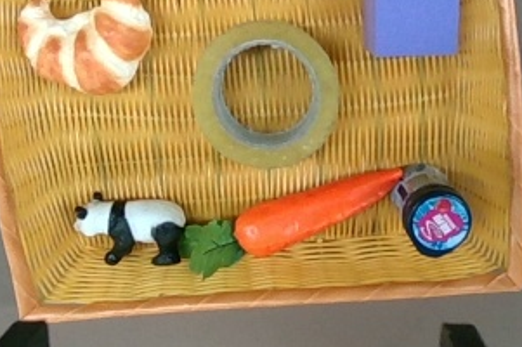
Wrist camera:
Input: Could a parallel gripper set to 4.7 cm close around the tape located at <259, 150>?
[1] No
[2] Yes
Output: [1] No
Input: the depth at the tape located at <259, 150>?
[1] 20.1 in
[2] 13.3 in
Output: [1] 20.1 in
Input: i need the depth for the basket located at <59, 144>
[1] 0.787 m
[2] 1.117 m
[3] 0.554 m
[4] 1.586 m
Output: [3] 0.554 m
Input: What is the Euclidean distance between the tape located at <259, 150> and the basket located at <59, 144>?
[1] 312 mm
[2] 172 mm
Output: [2] 172 mm
